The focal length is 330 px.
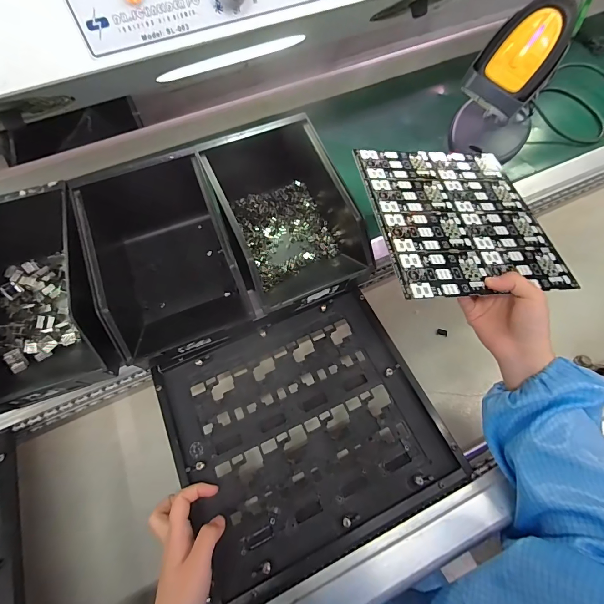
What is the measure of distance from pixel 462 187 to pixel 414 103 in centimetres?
30.6

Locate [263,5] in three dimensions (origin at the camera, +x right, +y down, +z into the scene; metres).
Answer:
(-0.033, -0.256, 0.280)

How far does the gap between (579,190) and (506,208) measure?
0.31m

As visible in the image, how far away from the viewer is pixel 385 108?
2.013 feet

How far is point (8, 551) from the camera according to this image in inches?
13.83

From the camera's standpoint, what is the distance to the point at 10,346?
421mm

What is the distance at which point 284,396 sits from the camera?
1.381 feet

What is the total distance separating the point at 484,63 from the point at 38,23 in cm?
43.7

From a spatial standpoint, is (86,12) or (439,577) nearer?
(86,12)

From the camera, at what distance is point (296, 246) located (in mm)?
503

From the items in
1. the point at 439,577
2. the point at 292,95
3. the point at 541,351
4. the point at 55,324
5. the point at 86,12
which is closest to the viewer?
the point at 86,12

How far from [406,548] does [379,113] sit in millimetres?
653

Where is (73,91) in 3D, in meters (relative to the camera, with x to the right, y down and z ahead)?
(-0.232, -0.213, 0.329)

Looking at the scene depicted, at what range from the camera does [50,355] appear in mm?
417

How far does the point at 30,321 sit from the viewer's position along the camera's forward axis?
442 mm

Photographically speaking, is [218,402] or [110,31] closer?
[110,31]

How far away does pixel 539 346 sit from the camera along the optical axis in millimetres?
336

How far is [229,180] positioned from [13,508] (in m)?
0.64

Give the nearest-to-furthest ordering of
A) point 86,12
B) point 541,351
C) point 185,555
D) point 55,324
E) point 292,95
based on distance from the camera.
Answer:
point 86,12 → point 185,555 → point 541,351 → point 55,324 → point 292,95

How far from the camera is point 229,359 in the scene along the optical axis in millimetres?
440

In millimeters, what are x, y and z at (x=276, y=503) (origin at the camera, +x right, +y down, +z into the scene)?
(-28, 223, 371)

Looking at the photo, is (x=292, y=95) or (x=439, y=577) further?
(x=292, y=95)

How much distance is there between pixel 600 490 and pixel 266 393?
0.35 m
